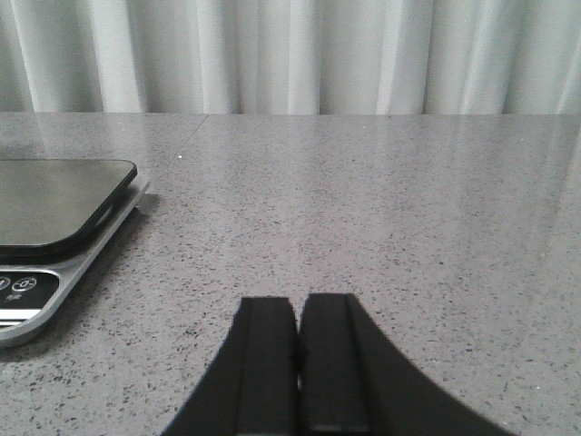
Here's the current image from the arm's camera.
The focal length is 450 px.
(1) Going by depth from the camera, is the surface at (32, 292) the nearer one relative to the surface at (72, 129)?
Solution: yes
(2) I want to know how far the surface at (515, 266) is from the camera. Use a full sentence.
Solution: The surface at (515, 266) lies at roughly 30.5 cm from the camera.
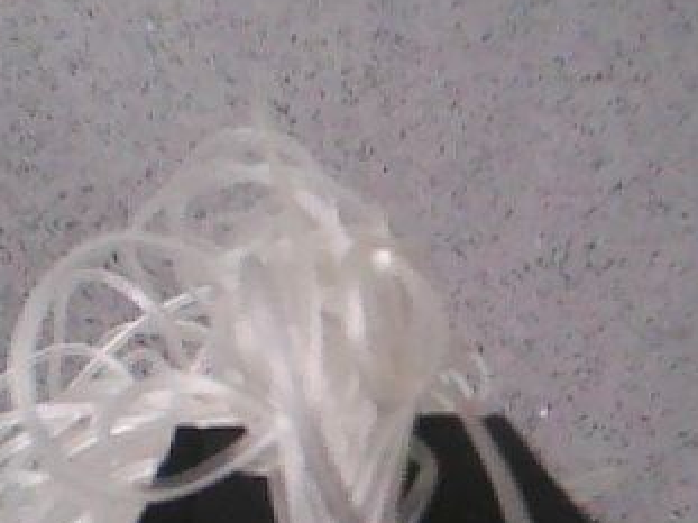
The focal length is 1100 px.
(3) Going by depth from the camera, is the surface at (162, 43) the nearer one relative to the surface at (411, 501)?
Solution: no
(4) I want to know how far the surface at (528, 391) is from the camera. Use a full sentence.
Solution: The surface at (528, 391) lies at roughly 40.1 cm from the camera.
